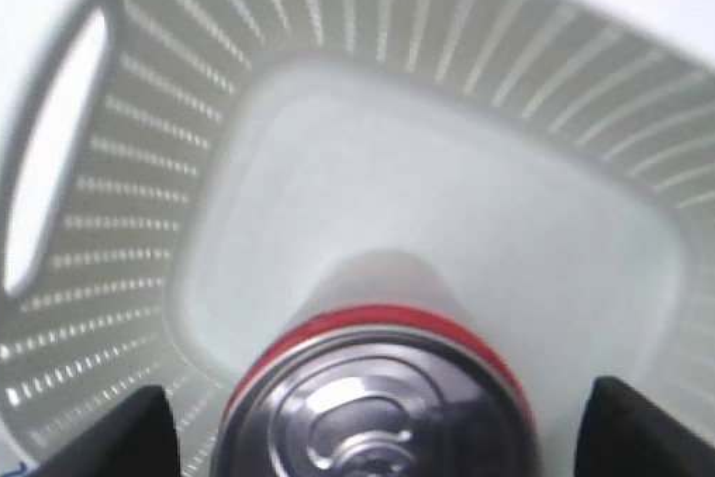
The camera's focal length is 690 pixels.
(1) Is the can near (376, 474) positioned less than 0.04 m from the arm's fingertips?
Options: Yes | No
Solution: Yes
